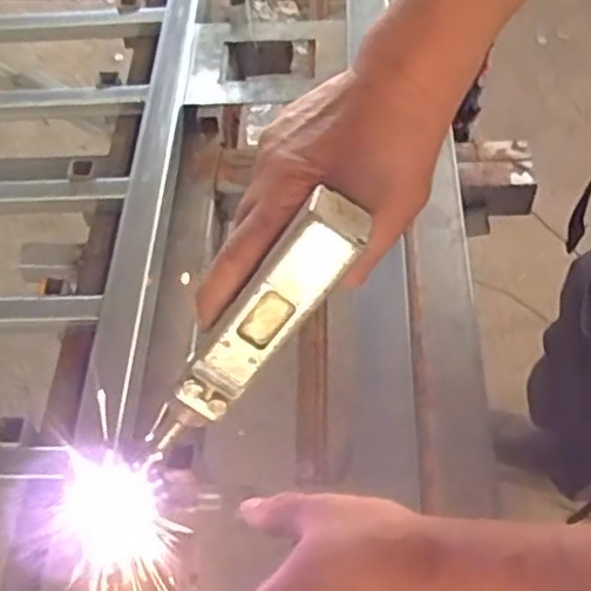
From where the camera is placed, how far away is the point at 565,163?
1.767m

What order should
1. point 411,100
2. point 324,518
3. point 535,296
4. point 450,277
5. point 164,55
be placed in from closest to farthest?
point 411,100 → point 324,518 → point 450,277 → point 164,55 → point 535,296

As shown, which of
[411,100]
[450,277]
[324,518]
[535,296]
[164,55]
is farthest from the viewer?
[535,296]

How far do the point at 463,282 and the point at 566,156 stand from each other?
1.364m

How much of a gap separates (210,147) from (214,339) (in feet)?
1.134

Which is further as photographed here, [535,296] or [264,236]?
[535,296]

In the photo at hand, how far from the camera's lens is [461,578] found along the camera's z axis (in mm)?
349

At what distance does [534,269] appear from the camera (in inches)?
58.96

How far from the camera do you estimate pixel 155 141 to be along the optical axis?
0.646m

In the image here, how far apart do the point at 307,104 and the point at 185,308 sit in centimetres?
23.9

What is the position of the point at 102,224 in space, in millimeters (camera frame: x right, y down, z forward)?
(-161, -59, 630)

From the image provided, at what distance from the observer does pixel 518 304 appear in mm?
1499

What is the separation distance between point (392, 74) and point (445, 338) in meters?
0.202

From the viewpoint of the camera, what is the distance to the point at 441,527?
0.377 metres

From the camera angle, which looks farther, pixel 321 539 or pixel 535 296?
pixel 535 296

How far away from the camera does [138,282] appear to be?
22.33 inches

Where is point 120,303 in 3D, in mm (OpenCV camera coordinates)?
(-128, 6, 552)

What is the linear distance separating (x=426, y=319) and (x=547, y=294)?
1043 millimetres

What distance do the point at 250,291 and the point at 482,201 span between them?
340 mm

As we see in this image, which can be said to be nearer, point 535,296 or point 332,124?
point 332,124

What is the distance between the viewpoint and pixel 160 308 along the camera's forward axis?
575 mm

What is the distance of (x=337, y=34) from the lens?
2.415ft

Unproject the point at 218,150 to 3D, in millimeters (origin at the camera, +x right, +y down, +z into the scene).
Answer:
(-70, -132, 687)
